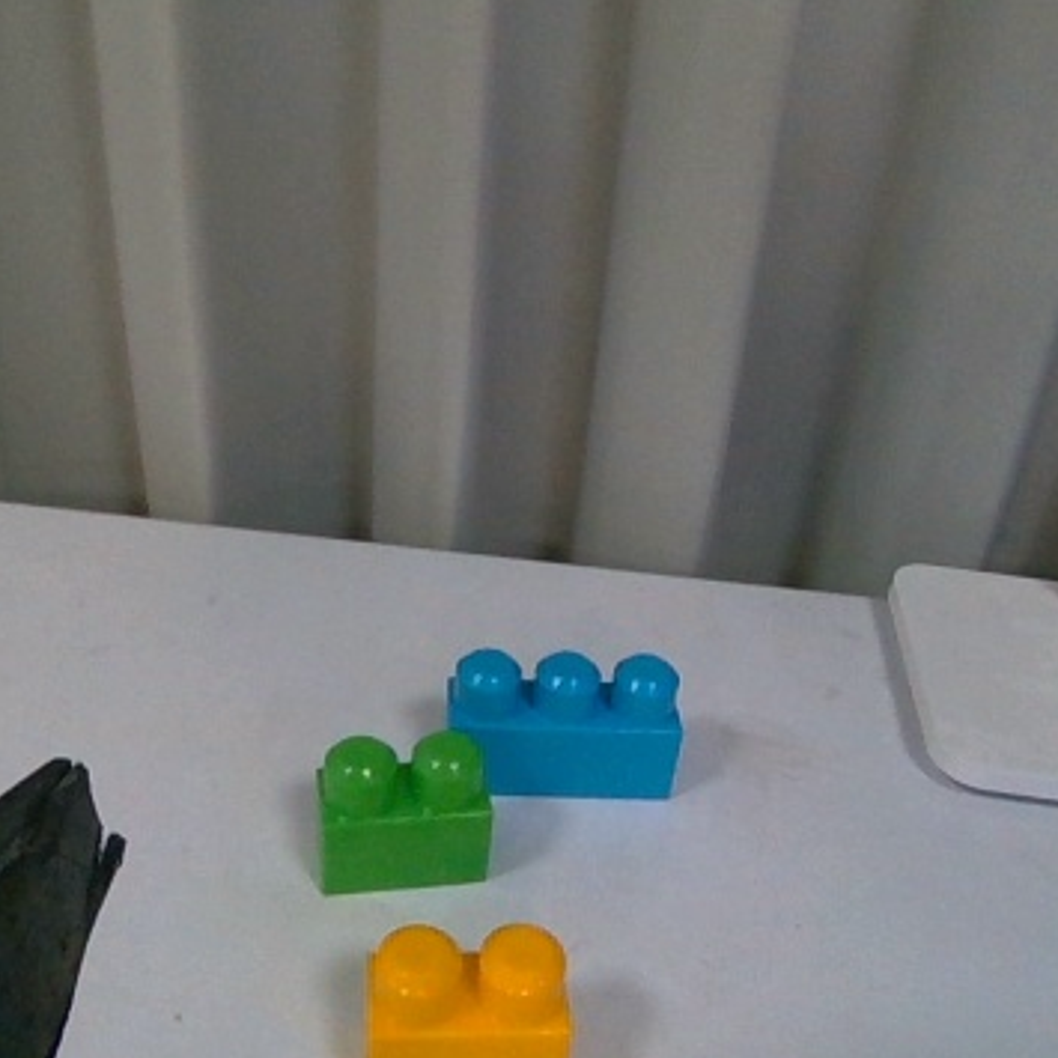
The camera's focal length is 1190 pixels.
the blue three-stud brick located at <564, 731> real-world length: 95 mm
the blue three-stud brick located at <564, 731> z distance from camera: 484 mm
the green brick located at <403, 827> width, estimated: 62 mm
